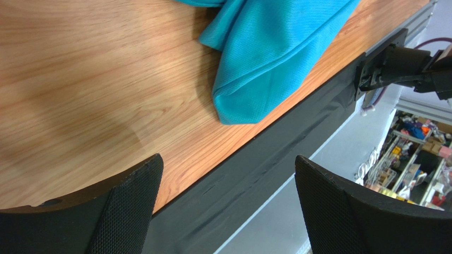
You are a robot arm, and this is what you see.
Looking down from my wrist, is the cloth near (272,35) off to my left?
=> no
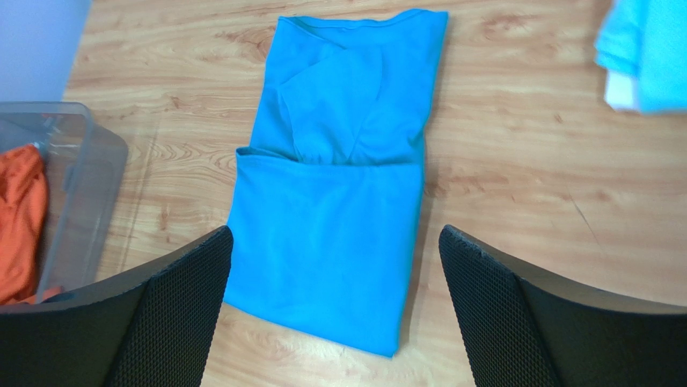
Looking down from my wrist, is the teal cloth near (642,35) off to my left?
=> no
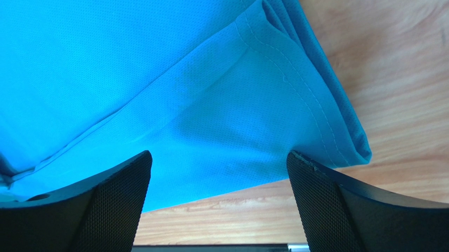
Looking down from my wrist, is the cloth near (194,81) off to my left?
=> yes
